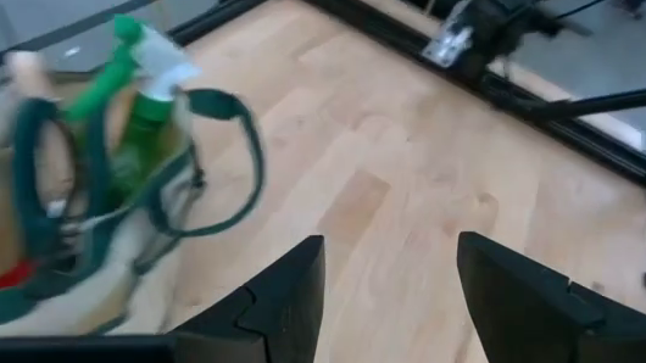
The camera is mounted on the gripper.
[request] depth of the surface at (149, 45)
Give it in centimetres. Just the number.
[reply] 26.2
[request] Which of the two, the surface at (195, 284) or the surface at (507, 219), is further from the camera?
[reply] surface at (507, 219)
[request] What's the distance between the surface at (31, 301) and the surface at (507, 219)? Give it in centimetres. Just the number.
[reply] 49.0
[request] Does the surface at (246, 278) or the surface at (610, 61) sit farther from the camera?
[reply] surface at (610, 61)
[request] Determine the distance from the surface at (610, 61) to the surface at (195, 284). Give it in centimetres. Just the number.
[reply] 372.3
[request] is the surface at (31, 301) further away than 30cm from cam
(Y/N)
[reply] N
